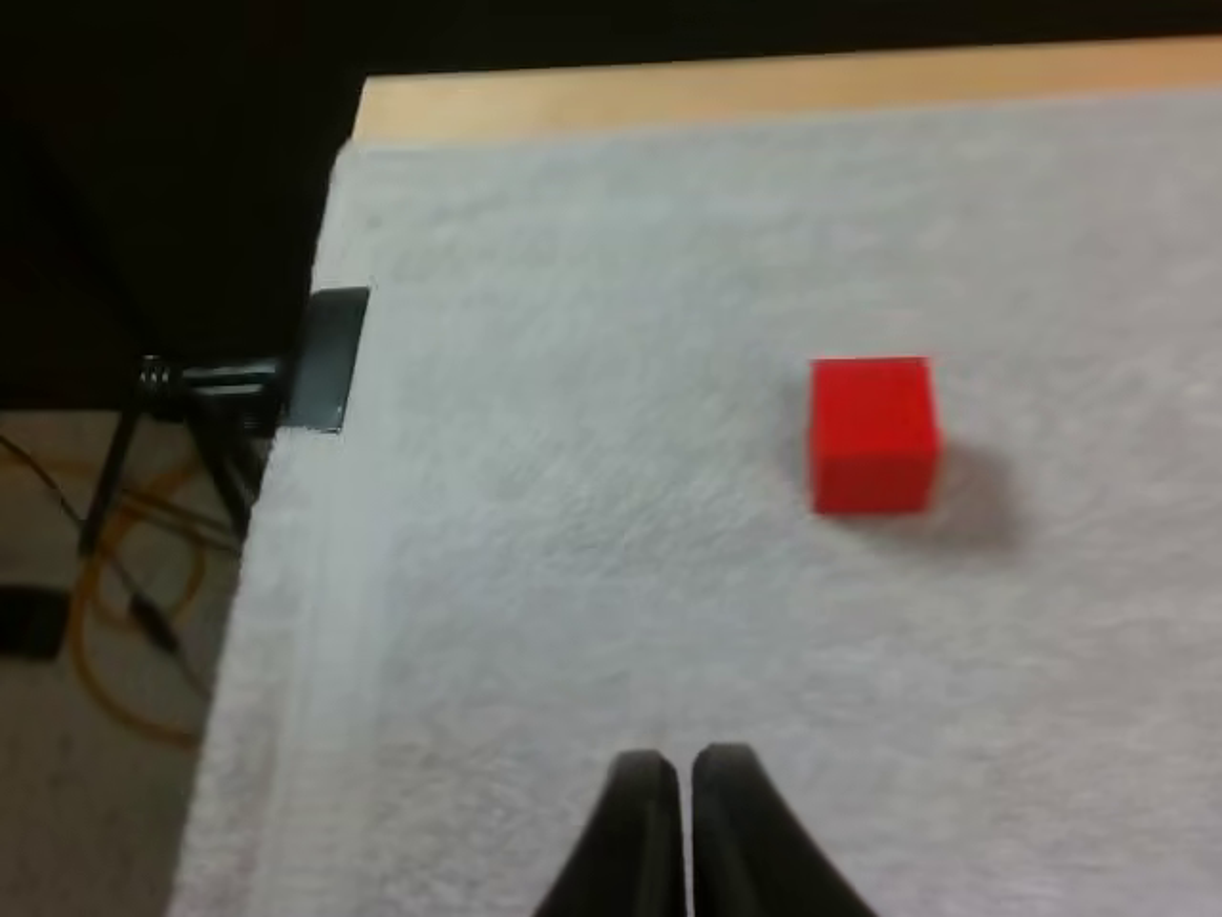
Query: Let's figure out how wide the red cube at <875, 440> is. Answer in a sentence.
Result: The true width of the red cube at <875, 440> is 3.9 cm.
